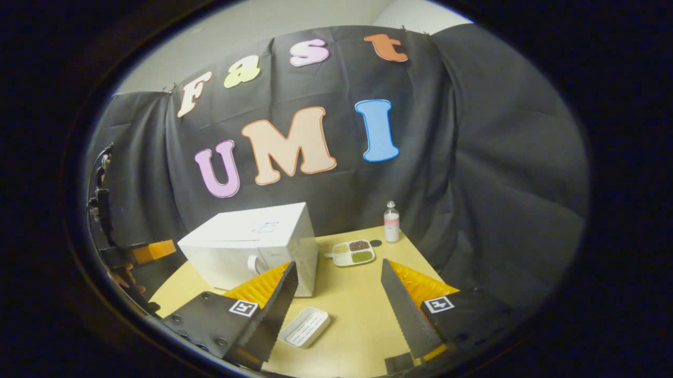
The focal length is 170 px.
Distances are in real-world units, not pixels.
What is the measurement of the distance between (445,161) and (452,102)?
0.38 m

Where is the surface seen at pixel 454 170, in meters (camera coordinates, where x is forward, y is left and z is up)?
(0.737, -0.624, 0.119)

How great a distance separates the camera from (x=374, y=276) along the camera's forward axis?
1.551ft

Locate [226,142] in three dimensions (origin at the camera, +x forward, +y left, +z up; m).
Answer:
(0.636, 0.511, 0.250)

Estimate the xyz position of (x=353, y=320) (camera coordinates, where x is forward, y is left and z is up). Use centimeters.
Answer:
(30.2, -4.4, -38.0)

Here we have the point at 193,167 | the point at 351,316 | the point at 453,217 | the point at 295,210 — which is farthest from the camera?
the point at 453,217

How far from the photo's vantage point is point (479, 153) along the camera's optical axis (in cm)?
56.2

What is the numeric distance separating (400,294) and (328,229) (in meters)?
0.72

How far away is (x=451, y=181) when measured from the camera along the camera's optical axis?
0.76 m

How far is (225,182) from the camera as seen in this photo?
70.4 centimetres

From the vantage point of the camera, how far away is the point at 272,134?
0.64 meters

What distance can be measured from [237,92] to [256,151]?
1.211 ft

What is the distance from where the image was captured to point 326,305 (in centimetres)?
37.2

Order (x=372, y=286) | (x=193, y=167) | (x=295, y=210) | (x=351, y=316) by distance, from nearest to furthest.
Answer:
1. (x=351, y=316)
2. (x=372, y=286)
3. (x=295, y=210)
4. (x=193, y=167)

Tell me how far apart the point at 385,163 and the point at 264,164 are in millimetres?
525

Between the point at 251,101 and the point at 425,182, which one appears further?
the point at 425,182

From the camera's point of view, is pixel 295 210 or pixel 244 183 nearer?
pixel 295 210

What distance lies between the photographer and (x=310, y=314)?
0.33 metres

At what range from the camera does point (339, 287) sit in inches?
17.62

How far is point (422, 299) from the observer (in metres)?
0.07

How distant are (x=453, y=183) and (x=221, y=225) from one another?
1.09 metres

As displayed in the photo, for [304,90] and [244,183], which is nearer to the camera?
[304,90]

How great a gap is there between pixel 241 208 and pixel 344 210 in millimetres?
504
